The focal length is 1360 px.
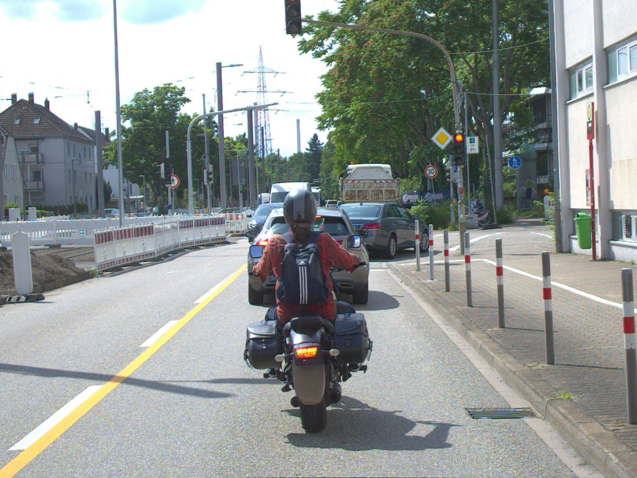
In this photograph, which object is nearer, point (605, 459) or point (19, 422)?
point (605, 459)

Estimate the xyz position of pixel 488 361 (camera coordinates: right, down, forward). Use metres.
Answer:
(1.65, 1.19, 13.23)

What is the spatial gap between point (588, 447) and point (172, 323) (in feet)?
31.7

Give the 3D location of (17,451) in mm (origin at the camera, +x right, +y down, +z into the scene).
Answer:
(-1921, 1347, 8748)

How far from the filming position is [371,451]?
8659 millimetres

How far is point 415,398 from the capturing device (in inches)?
433

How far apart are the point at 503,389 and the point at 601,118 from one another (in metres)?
17.2

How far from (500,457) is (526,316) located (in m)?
7.94

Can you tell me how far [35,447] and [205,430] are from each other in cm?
121

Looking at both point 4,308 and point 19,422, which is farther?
point 4,308

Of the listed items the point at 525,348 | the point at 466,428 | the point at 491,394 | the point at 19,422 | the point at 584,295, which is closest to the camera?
the point at 466,428

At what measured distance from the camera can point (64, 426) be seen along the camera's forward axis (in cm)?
968

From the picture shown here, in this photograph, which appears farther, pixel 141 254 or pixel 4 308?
pixel 141 254

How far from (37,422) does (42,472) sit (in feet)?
6.38

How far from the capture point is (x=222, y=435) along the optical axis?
926 centimetres

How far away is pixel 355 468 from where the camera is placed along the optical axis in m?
8.12

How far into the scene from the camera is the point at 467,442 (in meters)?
8.91

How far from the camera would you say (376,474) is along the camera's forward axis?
7.96 metres

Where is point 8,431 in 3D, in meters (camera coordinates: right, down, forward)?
(-2.18, 1.34, 9.62)

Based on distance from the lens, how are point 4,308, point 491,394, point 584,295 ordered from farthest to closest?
point 4,308 > point 584,295 > point 491,394

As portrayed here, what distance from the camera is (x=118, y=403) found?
10.7 metres

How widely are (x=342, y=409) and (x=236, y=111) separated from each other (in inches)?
1998

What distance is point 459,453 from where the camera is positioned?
8.56 m
